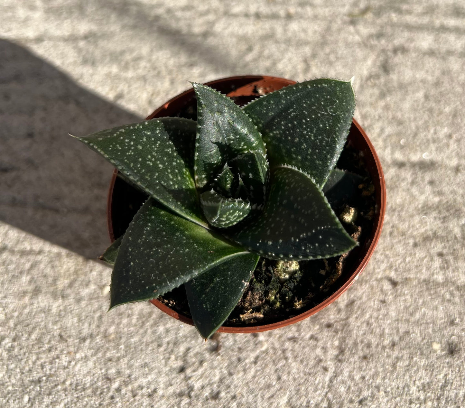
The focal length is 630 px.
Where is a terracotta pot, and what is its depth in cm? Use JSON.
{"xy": [244, 96], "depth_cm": 22.0}
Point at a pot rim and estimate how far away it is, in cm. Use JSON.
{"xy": [346, 284], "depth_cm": 19.6}
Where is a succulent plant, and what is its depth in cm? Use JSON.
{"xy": [228, 194], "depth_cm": 17.9}
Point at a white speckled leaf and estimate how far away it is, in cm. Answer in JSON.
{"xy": [163, 254], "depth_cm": 16.8}
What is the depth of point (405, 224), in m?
0.240
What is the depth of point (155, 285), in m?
0.161
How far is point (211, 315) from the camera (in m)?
0.175
